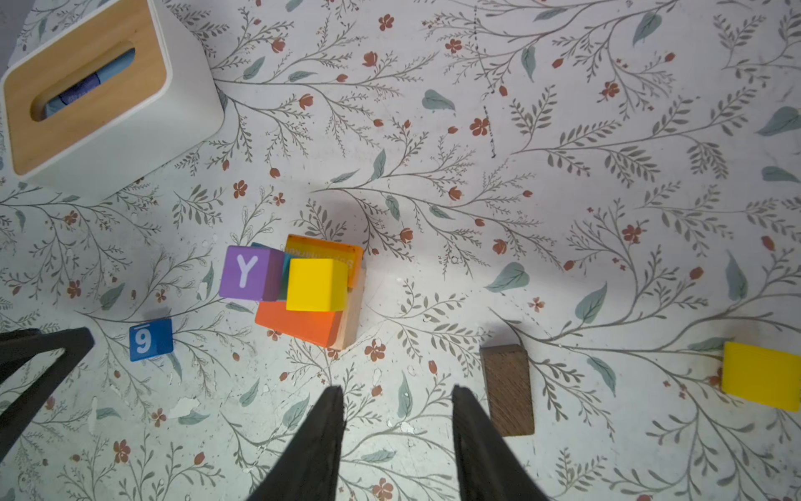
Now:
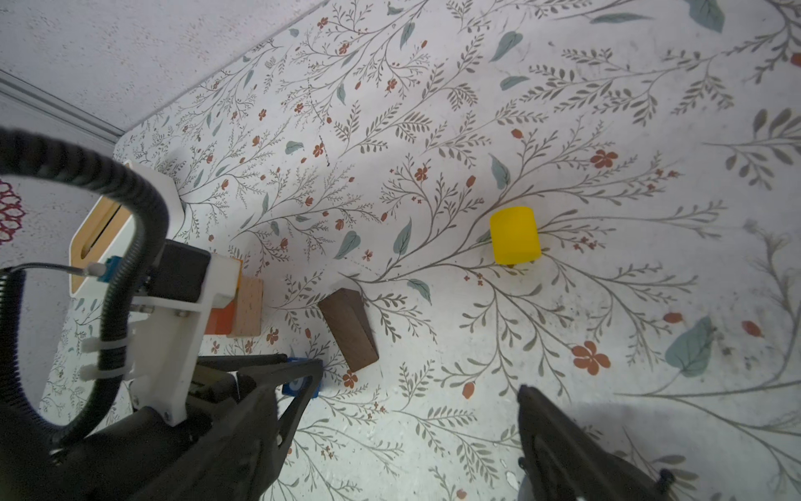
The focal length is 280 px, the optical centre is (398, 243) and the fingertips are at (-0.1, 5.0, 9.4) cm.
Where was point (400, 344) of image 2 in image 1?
[565, 425]
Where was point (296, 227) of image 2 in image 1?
[429, 221]
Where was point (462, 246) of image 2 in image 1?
[669, 346]
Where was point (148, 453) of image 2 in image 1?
out of view
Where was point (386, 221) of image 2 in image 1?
[571, 273]
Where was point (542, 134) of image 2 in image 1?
[797, 259]
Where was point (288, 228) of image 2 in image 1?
[415, 217]
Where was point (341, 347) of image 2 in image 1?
[493, 409]
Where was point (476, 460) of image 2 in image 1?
out of view
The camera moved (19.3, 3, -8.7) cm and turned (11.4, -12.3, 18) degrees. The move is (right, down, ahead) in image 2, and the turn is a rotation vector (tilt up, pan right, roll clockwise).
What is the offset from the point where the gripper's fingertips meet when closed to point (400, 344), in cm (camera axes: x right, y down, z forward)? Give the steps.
Same point in image 1: (565, 425)
Lens distortion: small
Corrected for the turn = (565, 425) rotated by (-11.4, 12.3, -18) degrees = (786, 470)
Parallax in x = 786 − 400 = 386 px
Pixels from centre = 786 − 398 = 388 px
Depth = (focal length × move right − pixels from centre × move ahead) ÷ parallax = (280 × 19.3 − 388 × (-8.7)) ÷ 386 = (5404 − (-3375.6)) ÷ 386 = 8779.6 ÷ 386 = 22.7 cm
Right of the camera ≈ 0.2 cm
Down from the camera ≈ 7.7 cm
Offset = (right, down, depth) − fingertips = (0.2, 7.7, 22.7) − (-0.1, 5.0, 9.4) = (0.3, 2.7, 13.3) cm
Between the fingers? no
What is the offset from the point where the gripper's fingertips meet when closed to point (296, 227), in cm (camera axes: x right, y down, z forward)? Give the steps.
Same point in image 1: (429, 221)
Lens distortion: small
Corrected for the turn = (429, 221) rotated by (-11.4, 12.3, -18) degrees = (492, 258)
Parallax in x = 492 − 296 = 196 px
Pixels from centre = 492 − 398 = 94 px
Depth = (focal length × move right − pixels from centre × move ahead) ÷ parallax = (280 × 19.3 − 94 × (-8.7)) ÷ 196 = (5404 − (-817.8)) ÷ 196 = 6221.8 ÷ 196 = 31.7 cm
Right of the camera = (x − centre x) × depth ÷ focal length = (296 − 398) × 31.7 ÷ 280 = -11.5 cm
Down from the camera = (y − centre y) × depth ÷ focal length = (227 − 243) × 31.7 ÷ 280 = -1.8 cm
Offset = (right, down, depth) − fingertips = (-11.5, -1.8, 31.7) − (-0.1, 5.0, 9.4) = (-11.4, -6.8, 22.3) cm
Between the fingers? no
